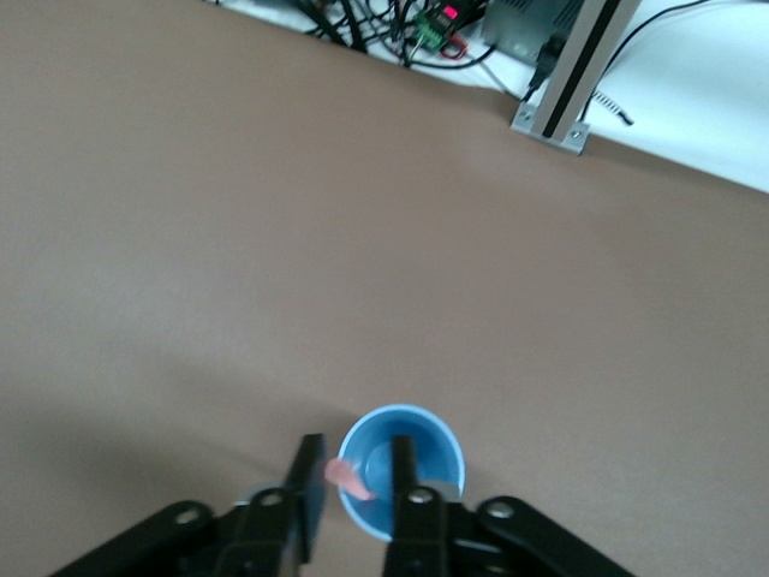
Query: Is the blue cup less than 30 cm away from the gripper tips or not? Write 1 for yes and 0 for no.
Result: 1
